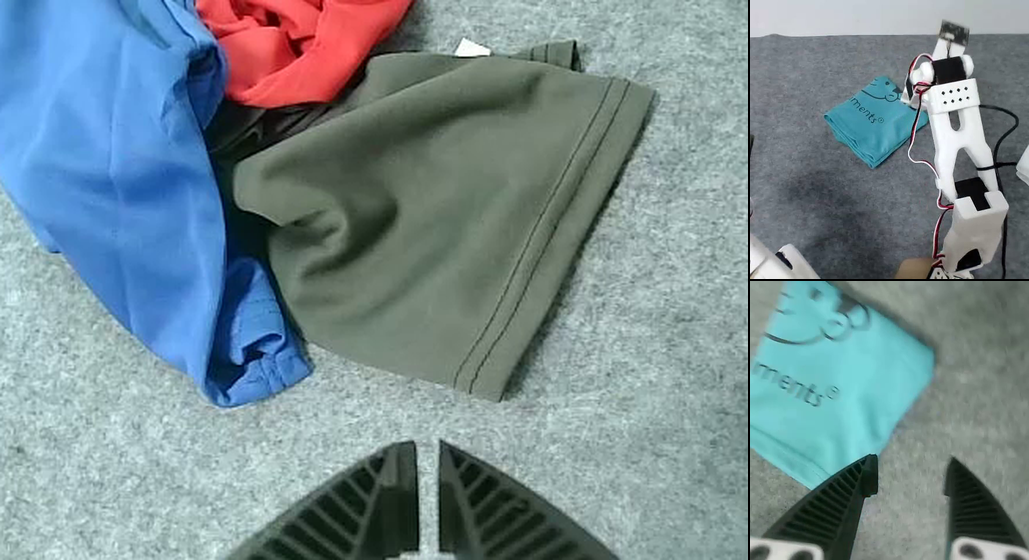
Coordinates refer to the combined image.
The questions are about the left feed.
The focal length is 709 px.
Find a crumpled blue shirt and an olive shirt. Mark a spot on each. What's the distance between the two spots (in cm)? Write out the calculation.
Crumpled blue shirt: at (98, 152), depth ~ 28.0 cm
Olive shirt: at (429, 228), depth ~ 29.4 cm
Offset in the image plane ~ 13.2 cm
Depth offset = 29.4 - 28.0 = 1.4 cm
Distance = sqrt(offset in the image plane**2 + depth offset**2) = sqrt(13.2**2 + 1.4**2) = 13.3 cm
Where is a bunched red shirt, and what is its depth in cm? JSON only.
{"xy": [309, 19], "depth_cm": 30.6}
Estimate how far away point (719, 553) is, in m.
0.24
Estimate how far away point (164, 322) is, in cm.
30.6
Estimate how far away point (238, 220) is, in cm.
29.9
